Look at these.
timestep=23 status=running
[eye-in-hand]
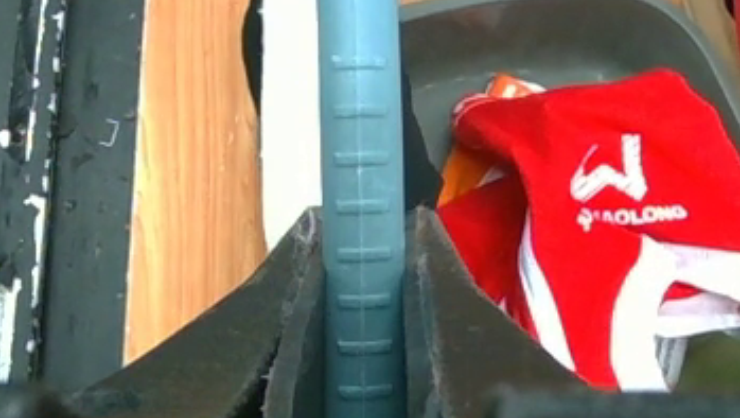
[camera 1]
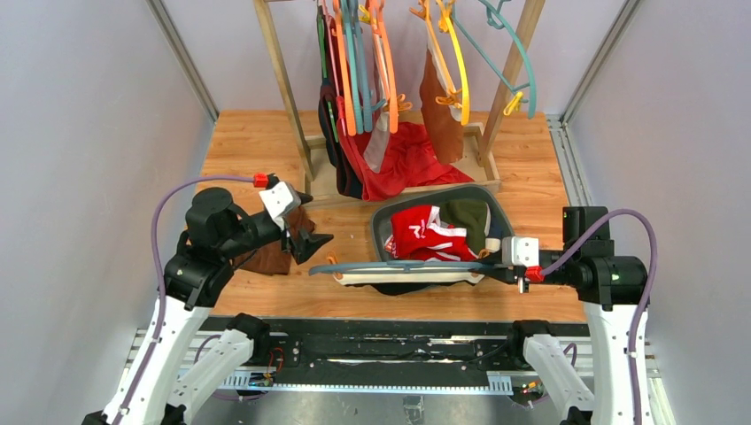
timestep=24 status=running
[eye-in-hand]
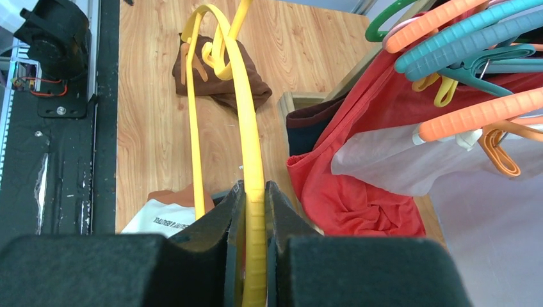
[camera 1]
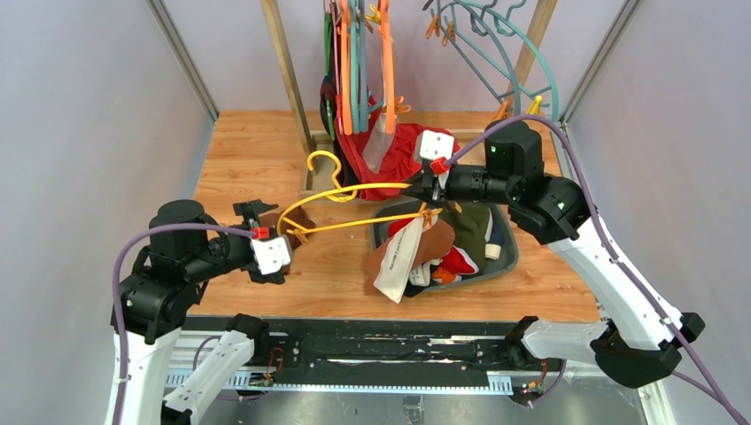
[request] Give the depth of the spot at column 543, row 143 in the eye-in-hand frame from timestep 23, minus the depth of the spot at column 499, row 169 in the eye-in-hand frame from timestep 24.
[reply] 7.3 in
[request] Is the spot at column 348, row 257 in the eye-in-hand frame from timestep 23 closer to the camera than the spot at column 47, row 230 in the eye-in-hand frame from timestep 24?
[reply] Yep
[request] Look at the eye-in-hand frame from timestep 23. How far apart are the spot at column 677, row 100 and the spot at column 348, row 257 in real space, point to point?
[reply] 13.2 in
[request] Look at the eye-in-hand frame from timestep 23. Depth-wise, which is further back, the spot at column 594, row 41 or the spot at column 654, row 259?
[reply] The spot at column 594, row 41
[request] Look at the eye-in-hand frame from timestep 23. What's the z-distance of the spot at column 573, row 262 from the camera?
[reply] 14.6 in
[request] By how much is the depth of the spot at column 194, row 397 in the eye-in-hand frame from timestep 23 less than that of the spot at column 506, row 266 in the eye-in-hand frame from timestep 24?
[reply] 18.4 in
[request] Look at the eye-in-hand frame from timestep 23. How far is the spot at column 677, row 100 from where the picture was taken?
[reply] 16.4 in
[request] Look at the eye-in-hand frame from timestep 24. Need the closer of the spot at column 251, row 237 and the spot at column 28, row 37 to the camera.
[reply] The spot at column 251, row 237
